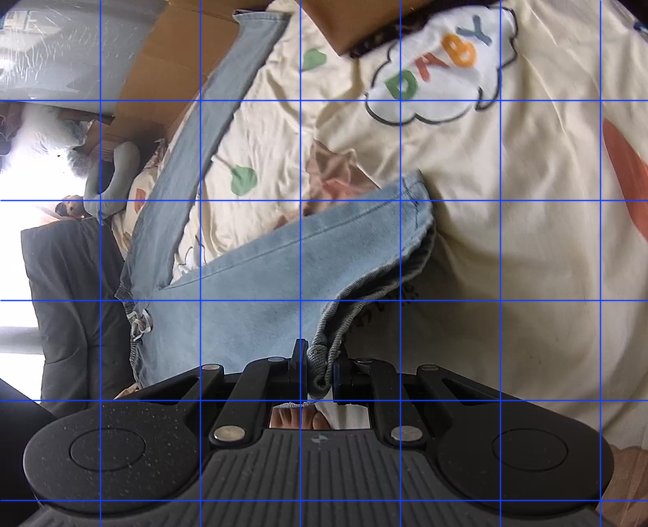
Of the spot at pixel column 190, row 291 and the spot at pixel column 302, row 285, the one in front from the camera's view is the spot at pixel column 302, row 285.
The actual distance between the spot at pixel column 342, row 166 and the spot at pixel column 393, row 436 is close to 258 millimetres.
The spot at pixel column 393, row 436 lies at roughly 54 millimetres from the camera.
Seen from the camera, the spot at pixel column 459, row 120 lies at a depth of 201 millimetres.
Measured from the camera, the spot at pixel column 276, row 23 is 383 millimetres away.
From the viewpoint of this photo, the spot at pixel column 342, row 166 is 274 millimetres away.
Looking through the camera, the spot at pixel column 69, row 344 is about 706 millimetres away.
